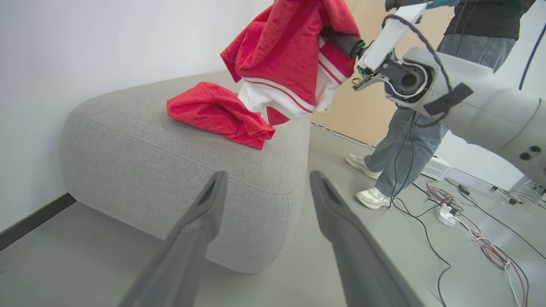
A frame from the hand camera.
distance camera the surface at (422, 153)
Approximately 89.7 centimetres.

distance camera the surface at (210, 91)
Approximately 40.2 centimetres.

distance camera the surface at (213, 277)
Approximately 51.3 centimetres.

distance camera the surface at (327, 280)
Approximately 59.6 centimetres.

distance camera the surface at (72, 263)
Approximately 43.7 centimetres.

distance camera the surface at (313, 144)
Approximately 142.9 centimetres.

Along the viewing direction, how far away is the surface at (78, 153)?
39.9 centimetres or so.

what's the real distance the surface at (313, 144) to the surface at (213, 277)
That's roughly 107.0 centimetres.

